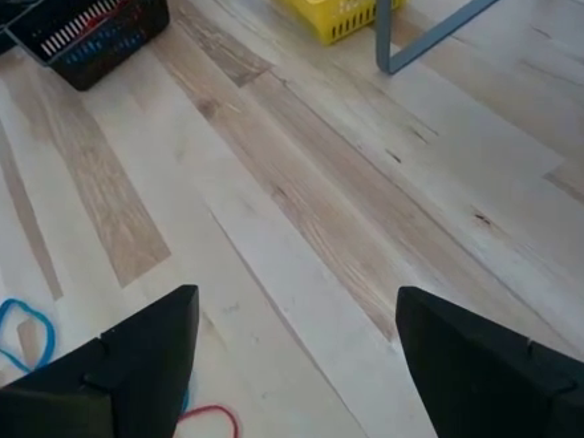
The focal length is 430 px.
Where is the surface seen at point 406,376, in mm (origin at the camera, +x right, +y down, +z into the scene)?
(67, 93, 257)

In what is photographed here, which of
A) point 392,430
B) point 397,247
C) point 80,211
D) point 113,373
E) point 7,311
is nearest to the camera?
point 113,373

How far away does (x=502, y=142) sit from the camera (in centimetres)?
32.6

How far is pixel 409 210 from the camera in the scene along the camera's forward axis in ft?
1.020

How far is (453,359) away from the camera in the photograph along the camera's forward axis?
3.24 inches

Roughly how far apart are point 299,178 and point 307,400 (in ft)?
0.536

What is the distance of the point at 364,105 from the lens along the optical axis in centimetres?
36.7

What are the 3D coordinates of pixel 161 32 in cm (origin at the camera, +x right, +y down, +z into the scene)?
(-14.6, -20.7, 47.1)

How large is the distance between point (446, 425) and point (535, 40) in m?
0.378

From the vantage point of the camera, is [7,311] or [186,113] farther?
[186,113]

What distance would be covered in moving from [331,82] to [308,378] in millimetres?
251

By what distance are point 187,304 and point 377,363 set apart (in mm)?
200

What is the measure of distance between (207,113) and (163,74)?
0.084 m

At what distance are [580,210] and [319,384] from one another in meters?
0.201

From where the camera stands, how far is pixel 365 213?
0.316 meters

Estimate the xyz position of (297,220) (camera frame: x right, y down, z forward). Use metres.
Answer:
(0.004, 0.002, 0.322)

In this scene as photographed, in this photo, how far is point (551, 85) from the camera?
343mm

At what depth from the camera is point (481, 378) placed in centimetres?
7.4

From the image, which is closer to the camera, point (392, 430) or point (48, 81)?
point (392, 430)

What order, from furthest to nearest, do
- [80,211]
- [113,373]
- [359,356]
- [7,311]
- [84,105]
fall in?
1. [84,105]
2. [80,211]
3. [7,311]
4. [359,356]
5. [113,373]

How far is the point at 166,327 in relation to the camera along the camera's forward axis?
3.07 inches

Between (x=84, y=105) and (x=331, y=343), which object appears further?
(x=84, y=105)

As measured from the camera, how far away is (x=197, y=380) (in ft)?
0.903
